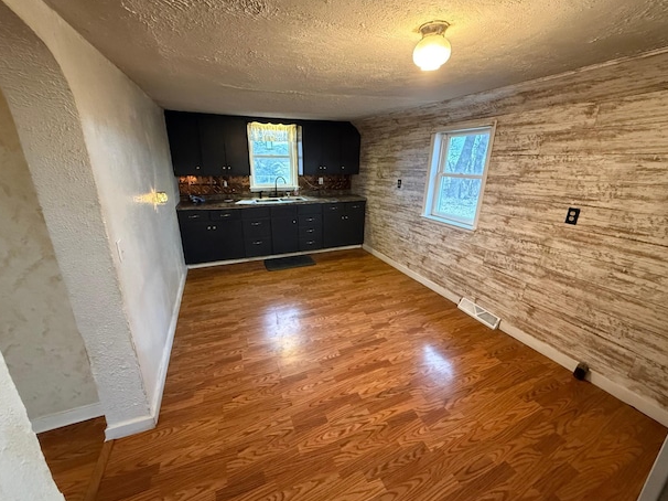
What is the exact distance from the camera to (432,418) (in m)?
1.74

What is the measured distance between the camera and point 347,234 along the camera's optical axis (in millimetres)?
4735

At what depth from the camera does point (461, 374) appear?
81.9 inches

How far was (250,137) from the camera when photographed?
430cm

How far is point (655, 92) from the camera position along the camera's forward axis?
5.05ft

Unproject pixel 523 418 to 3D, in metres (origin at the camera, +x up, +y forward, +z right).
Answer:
(-1.06, 1.73, 1.19)

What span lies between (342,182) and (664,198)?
403 centimetres

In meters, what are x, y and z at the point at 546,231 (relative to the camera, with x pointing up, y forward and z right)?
(0.15, 2.15, 1.66)

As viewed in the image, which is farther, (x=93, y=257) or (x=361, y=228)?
(x=361, y=228)

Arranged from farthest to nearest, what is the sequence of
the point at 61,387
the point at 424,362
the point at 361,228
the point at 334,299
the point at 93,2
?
the point at 361,228 → the point at 334,299 → the point at 424,362 → the point at 61,387 → the point at 93,2

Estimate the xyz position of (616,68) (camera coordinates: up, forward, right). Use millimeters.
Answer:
(1078, 1630, 1685)

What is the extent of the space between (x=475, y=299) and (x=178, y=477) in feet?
9.02

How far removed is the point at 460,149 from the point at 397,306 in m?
1.84

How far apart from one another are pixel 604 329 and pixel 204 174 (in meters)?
4.61

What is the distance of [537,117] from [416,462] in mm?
2529

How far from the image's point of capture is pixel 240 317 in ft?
9.11

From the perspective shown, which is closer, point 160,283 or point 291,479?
point 291,479

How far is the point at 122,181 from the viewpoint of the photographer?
162cm

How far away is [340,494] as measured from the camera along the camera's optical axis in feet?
4.45

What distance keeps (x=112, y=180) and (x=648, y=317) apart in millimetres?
3189

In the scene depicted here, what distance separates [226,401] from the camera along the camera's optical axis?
1849 millimetres

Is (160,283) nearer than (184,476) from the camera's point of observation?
No

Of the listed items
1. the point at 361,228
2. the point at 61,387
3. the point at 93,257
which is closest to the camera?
the point at 93,257
